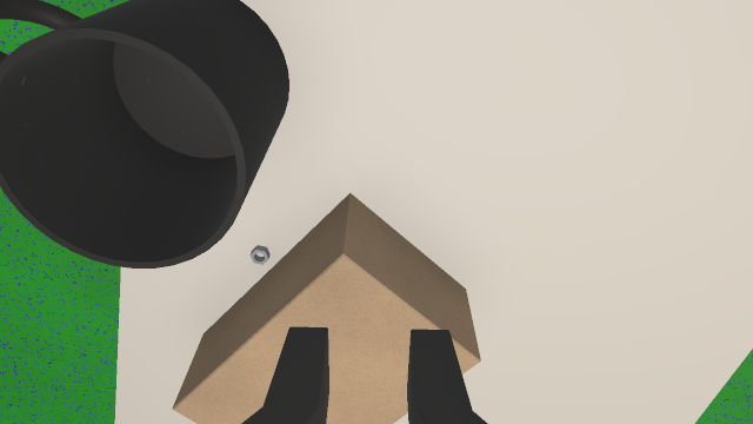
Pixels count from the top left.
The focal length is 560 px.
Question: find the forward offset of the nut from the fingertips along the approach axis
[centimeters] No need to be exact.
Answer: 17

Question: find the forward offset of the box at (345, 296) from the fingertips along the approach axis
[centimeters] No need to be exact.
Answer: 11

Question: find the forward offset of the mug from the fingertips along the approach axis
[centimeters] No need to be exact.
Answer: 17

Question: find the forward offset of the spot at (295, 305) from the fingertips along the approach axis
[centimeters] No need to be exact.
Answer: 11

Question: find the forward offset of the spot at (502, 384) from the fingertips along the approach axis
[centimeters] No need to be exact.
Answer: 17

